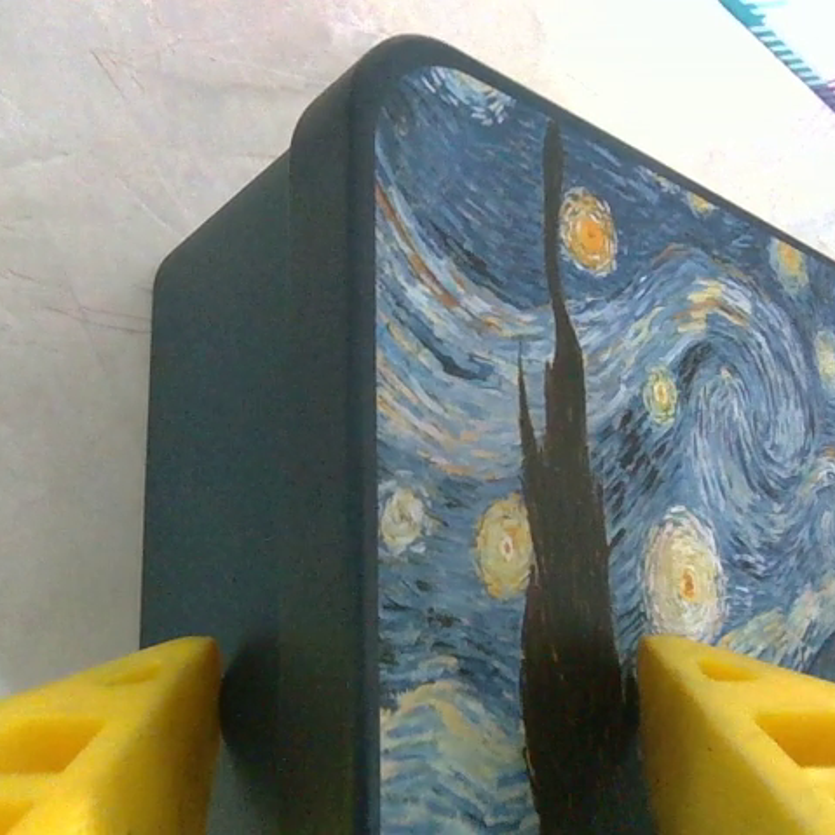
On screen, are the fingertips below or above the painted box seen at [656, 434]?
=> The fingertips appear below the painted box seen at [656, 434] in the photo.
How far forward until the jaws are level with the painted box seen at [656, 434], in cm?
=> The painted box seen at [656, 434] is 2.1 cm ahead.
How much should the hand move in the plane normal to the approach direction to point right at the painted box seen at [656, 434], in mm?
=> The sideways and vertical offset from the gripper's axis to the painted box seen at [656, 434] is 34 mm right and 26 mm up.
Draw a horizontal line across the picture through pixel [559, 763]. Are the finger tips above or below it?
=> The finger tips appear above pixel [559, 763] in the picture.
